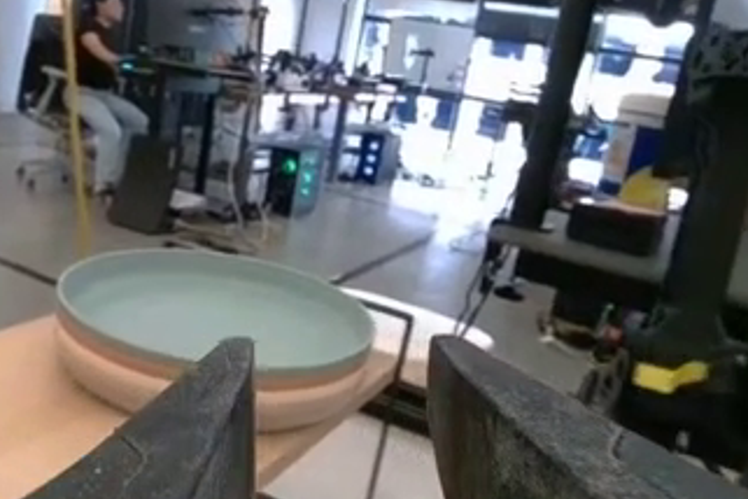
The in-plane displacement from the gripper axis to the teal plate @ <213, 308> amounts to 0.051 m left and 0.150 m down.
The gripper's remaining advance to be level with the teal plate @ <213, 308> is 0.353 m.
